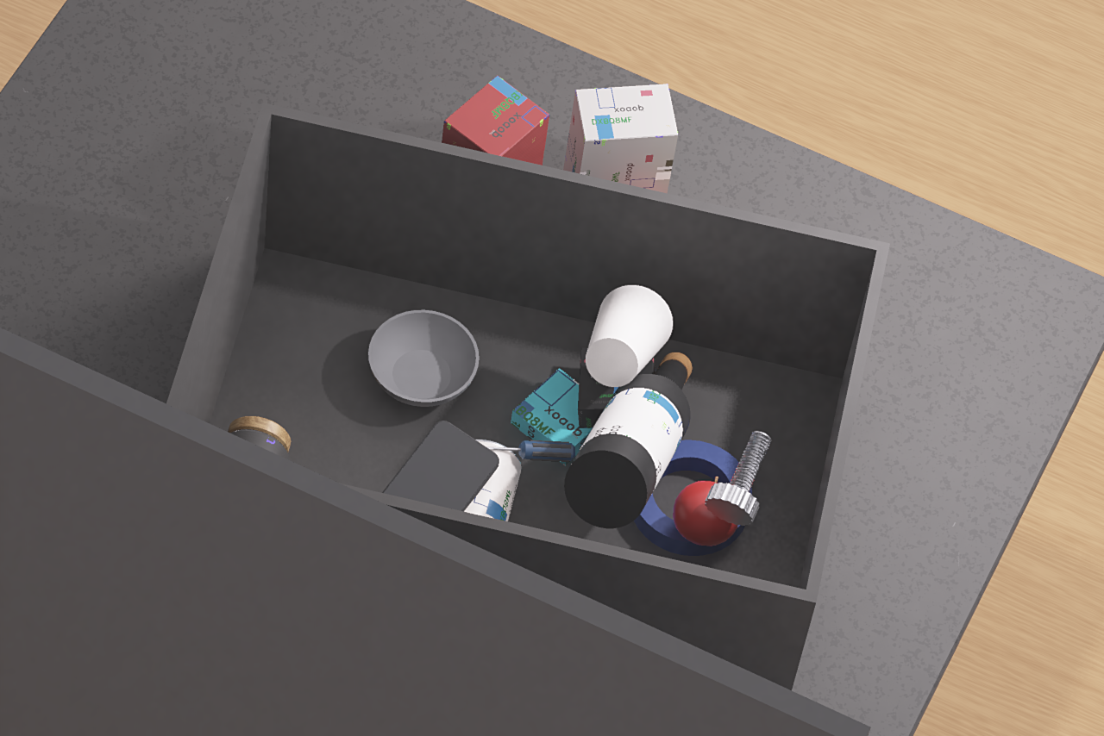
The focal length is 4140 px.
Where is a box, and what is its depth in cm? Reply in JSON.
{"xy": [552, 412], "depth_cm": 393.9}
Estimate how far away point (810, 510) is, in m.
3.932
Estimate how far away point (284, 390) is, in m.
3.955
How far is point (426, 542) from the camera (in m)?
3.199
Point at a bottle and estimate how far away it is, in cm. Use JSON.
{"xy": [630, 446], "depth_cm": 369.6}
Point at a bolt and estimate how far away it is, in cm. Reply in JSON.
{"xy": [737, 493], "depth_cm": 378.6}
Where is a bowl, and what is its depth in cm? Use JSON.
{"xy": [423, 358], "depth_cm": 398.5}
